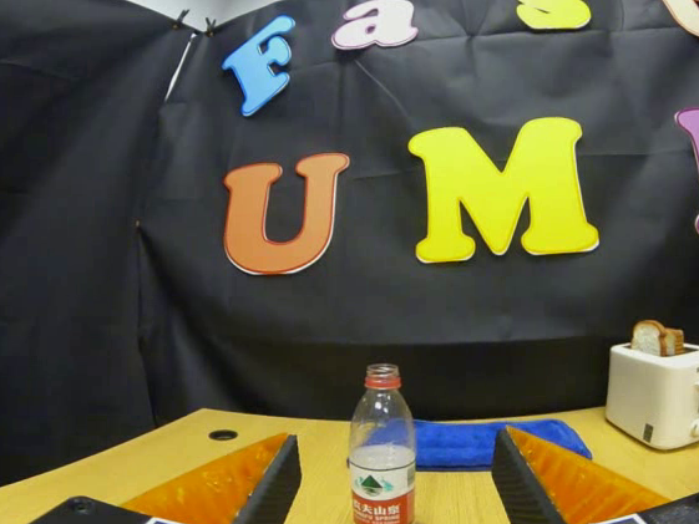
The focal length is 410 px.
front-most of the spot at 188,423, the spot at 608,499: the spot at 608,499
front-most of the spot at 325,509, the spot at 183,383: the spot at 325,509
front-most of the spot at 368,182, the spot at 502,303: the spot at 502,303
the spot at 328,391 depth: 0.70m
